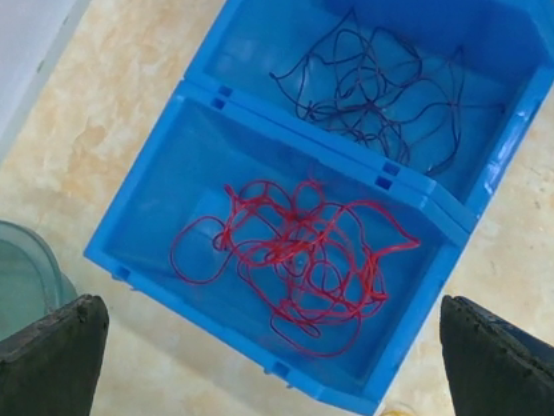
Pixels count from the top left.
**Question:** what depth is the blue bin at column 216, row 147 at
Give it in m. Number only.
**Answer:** 0.501

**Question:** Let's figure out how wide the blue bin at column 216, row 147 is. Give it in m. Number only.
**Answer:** 0.149

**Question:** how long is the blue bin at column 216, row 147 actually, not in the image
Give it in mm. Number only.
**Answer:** 242

